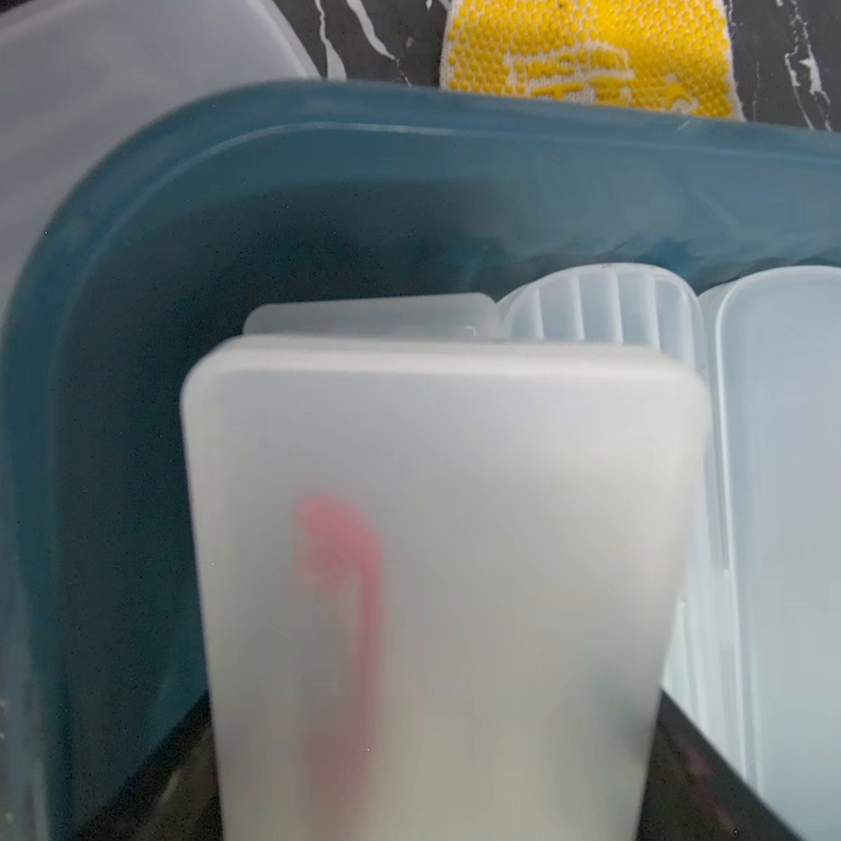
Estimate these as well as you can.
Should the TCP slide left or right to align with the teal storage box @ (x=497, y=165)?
Right
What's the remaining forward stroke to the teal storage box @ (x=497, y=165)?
About 0.043 m
